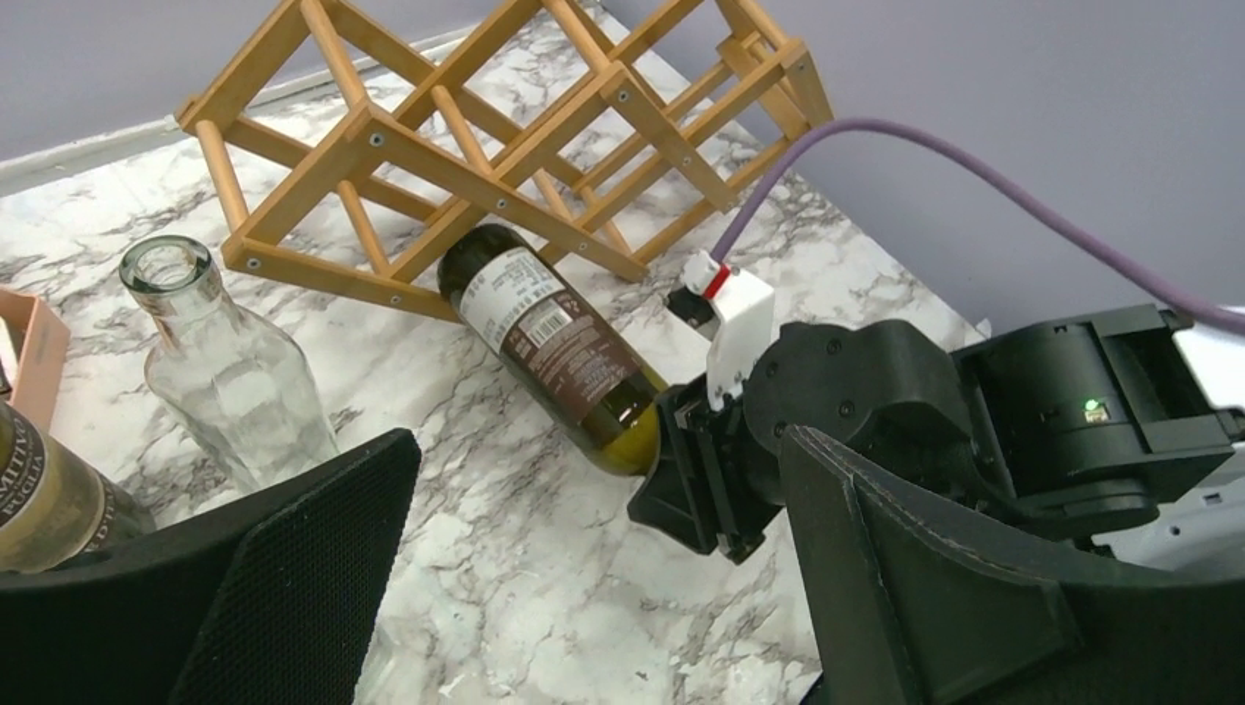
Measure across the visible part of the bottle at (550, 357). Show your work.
Real span: about 6.8 cm
Edge pixels: (523, 384), (598, 313)
Apparent span = sqrt((598 - 523)^2 + (384 - 313)^2) = 103 px
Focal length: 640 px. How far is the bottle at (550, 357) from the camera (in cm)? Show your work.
Depth = focal length * real span / apparent span = 640 * 6.8 / 103 = 42.3 cm
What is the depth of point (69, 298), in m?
0.48
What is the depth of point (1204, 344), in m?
0.24
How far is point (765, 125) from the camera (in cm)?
79.2
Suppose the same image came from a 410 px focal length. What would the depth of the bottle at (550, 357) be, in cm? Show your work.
Depth = focal length * real span / apparent span = 410 * 6.8 / 103 = 27.1 cm
